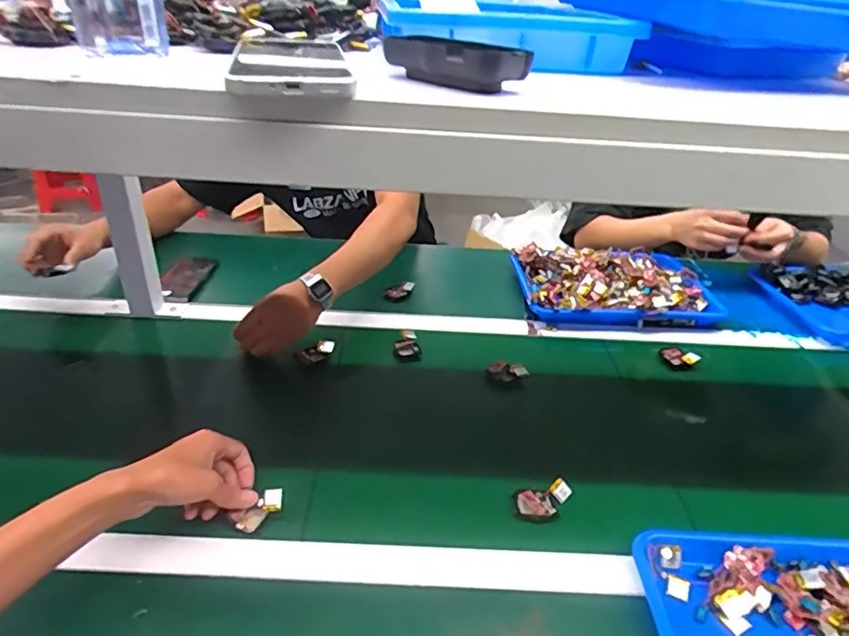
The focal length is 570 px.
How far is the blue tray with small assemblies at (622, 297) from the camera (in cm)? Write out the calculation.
Endpoints: (517, 282), (713, 294)
Actual span ≈ 34.5 cm
Span in the image = √((713 - 517)² + (294 - 282)²) = 196 px
Depth = focal length × actual span / span in the image = 570 × 34.5 / 196 = 100.3 cm
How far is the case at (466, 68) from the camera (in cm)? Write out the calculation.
Endpoints: (382, 50), (530, 71)
Actual span ≈ 10.5 cm
Span in the image = √((530 - 382)² + (71 - 50)²) = 149 px
Depth = focal length × actual span / span in the image = 570 × 10.5 / 149 = 40.2 cm
